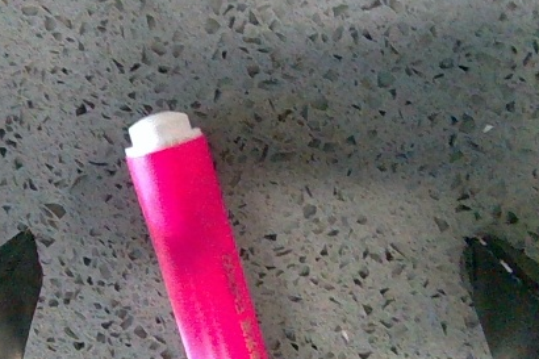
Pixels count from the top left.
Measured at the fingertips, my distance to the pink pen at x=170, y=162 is 0.024 m.
